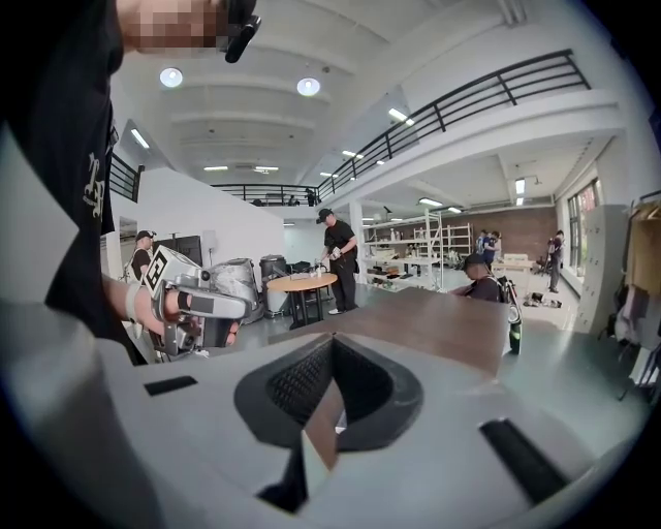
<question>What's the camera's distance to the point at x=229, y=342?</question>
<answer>Approx. 0.20 m.</answer>
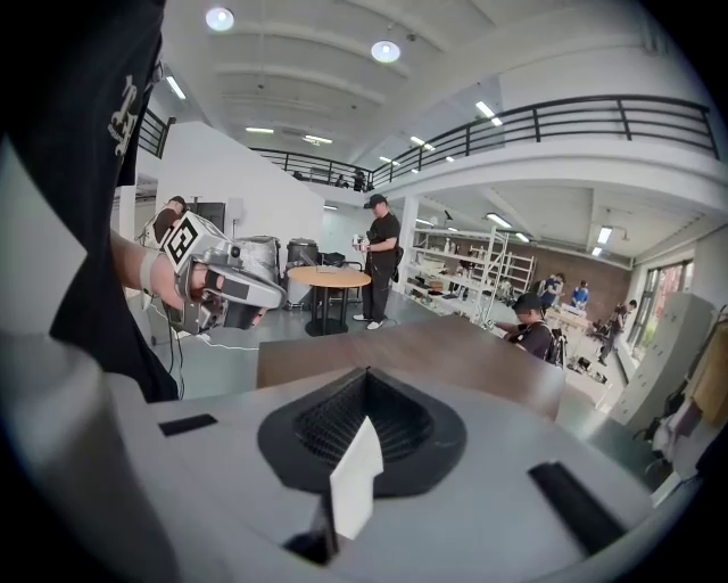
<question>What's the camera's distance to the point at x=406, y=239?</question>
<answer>Approx. 4.00 m.</answer>
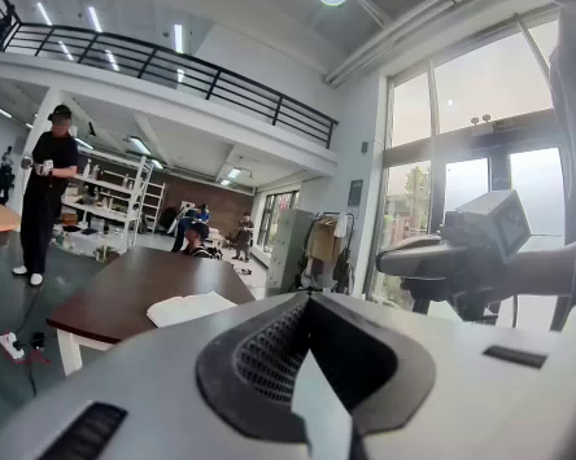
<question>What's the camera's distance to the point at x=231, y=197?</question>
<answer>Approx. 7.07 m.</answer>
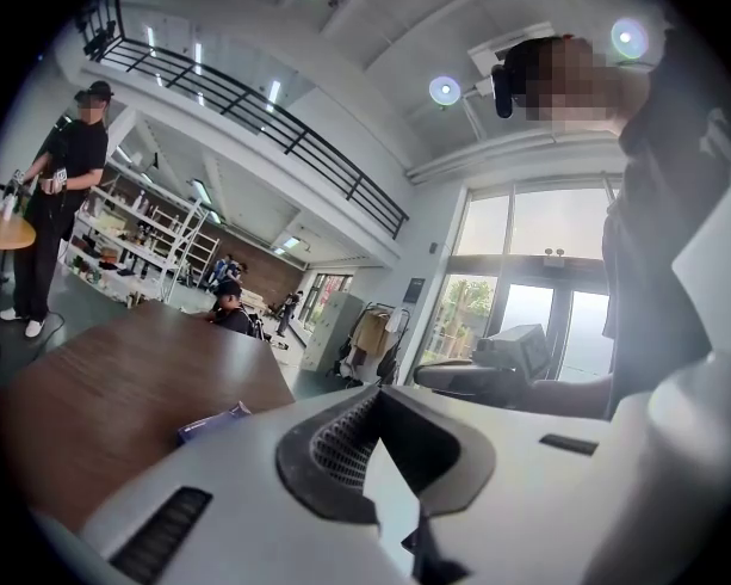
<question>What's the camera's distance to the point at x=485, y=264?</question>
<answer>Approx. 2.44 m.</answer>
